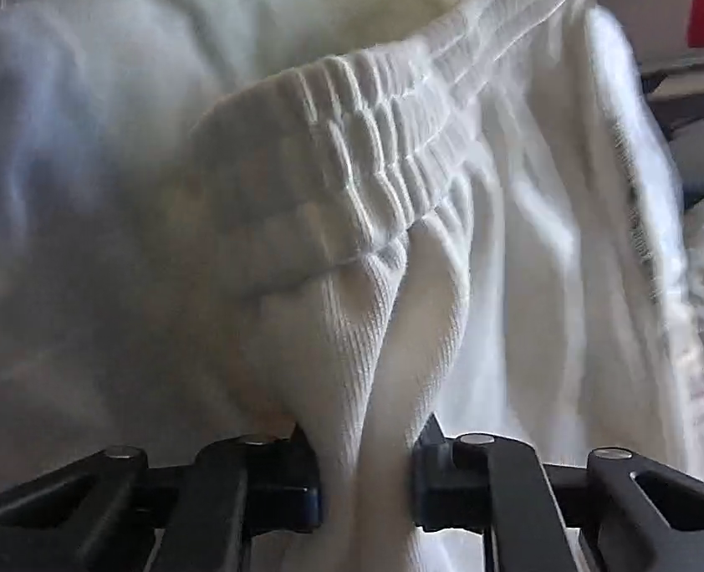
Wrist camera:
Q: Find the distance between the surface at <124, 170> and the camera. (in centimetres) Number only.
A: 17.2
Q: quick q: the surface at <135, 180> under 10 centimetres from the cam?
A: No
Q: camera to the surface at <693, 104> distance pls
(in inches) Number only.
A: 32.7
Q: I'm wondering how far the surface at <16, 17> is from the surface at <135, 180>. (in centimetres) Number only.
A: 6.7
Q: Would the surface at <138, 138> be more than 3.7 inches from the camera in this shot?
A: Yes
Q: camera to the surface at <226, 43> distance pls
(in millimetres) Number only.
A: 213
